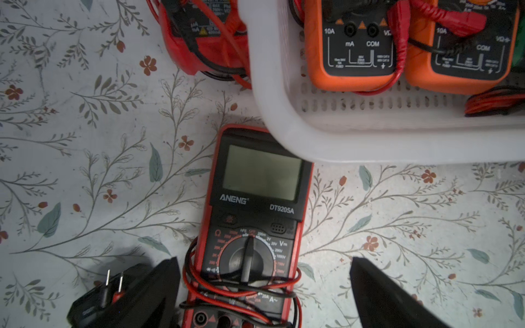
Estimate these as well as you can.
Were the orange meter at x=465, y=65 exchanged with an item placed at the very middle of the picture, in which direction, right or left, would the orange meter be carried?

left

Suppose the orange meter got nudged directly toward the red-and-black multimeter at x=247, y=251. Would it move to the left or right in the image?

left

